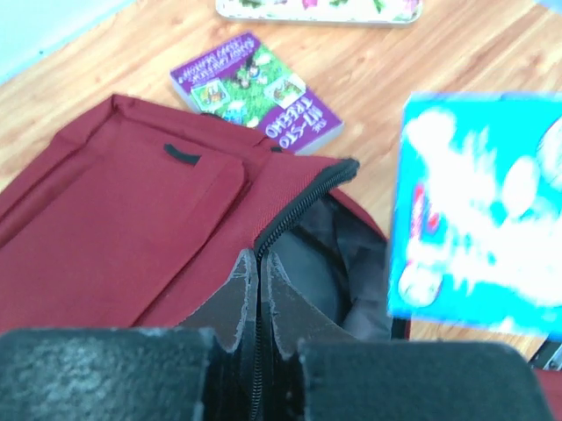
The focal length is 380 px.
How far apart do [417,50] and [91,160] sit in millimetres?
450

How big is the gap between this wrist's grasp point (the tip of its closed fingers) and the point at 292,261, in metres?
0.201

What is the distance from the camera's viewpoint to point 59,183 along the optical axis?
39.8 centimetres

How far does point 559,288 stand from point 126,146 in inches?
15.94

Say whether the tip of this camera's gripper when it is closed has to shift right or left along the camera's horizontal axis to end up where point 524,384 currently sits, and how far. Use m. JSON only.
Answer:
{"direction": "right", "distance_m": 0.029}

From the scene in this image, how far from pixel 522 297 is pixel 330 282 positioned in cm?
16.2

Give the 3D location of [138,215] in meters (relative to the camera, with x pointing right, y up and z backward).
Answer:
(-0.147, -0.005, -0.384)

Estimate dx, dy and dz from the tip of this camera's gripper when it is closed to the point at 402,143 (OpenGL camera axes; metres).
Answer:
(0.082, 0.059, -0.084)

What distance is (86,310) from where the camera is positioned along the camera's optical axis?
0.345 meters

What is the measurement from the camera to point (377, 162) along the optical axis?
46.2cm

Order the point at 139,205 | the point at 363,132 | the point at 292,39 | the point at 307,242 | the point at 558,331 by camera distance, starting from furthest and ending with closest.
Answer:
the point at 292,39, the point at 363,132, the point at 139,205, the point at 307,242, the point at 558,331

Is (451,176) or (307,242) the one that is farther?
(307,242)

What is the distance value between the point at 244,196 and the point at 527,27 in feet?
1.596

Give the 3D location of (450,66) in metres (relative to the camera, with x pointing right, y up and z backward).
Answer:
(0.228, 0.195, -0.523)

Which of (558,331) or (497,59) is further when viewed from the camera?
(497,59)

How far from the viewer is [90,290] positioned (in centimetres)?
35.4

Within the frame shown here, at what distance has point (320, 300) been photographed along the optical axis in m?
0.340

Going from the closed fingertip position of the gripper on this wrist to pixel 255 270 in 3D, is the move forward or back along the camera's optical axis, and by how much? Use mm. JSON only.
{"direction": "back", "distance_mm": 31}

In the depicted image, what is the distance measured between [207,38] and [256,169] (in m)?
0.277

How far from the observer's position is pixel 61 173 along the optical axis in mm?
400

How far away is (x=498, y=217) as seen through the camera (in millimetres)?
216

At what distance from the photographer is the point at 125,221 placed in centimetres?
38.2

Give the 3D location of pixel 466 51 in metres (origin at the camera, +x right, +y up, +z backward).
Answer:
(0.255, 0.219, -0.533)

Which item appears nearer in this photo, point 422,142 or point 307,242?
point 422,142

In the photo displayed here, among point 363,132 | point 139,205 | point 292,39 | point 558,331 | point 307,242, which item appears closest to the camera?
point 558,331

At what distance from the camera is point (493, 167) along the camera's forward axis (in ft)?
0.713

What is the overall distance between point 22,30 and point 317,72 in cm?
42.4
